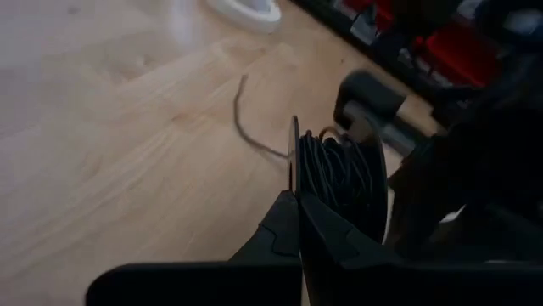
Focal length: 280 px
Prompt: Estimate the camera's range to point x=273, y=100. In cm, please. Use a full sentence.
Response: Along the camera's viewing axis, point x=273, y=100 is 27.9 centimetres out.

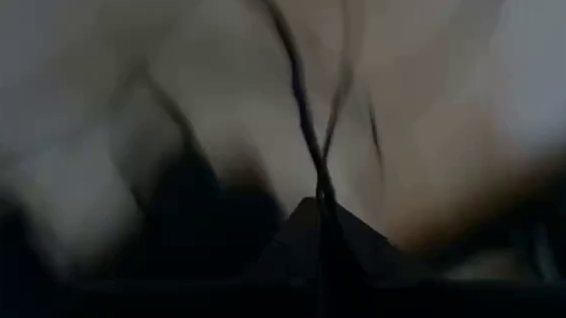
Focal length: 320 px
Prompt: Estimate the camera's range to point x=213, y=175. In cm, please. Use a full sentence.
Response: Along the camera's viewing axis, point x=213, y=175 is 14.6 centimetres out.

